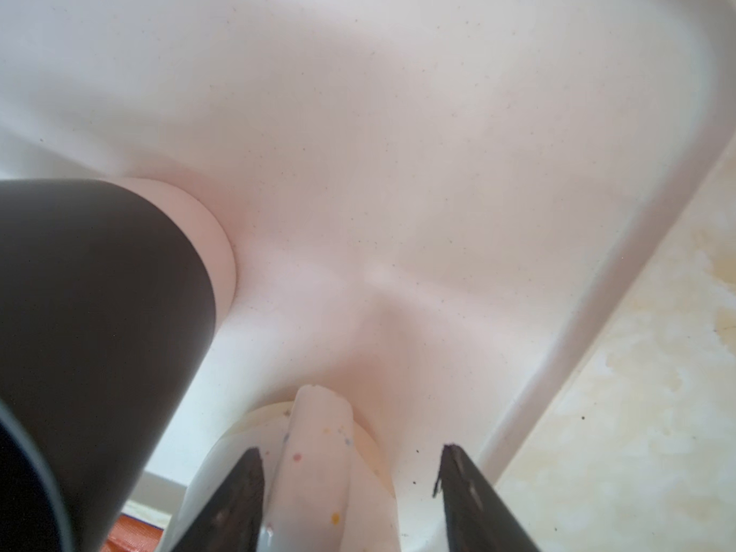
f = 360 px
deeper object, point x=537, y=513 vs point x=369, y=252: point x=537, y=513
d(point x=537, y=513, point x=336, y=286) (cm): 15.5
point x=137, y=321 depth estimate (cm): 7.9
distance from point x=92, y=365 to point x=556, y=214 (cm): 14.9
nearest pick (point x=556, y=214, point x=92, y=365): point x=92, y=365
